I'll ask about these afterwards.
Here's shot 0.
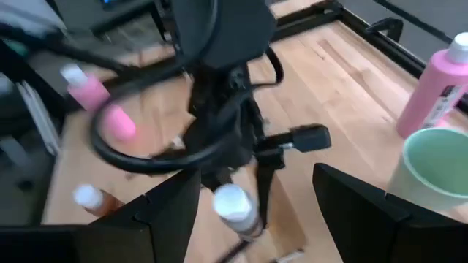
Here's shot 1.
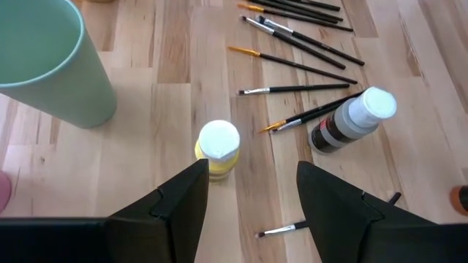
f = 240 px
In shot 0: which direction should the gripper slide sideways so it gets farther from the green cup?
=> left
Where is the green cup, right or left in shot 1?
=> left
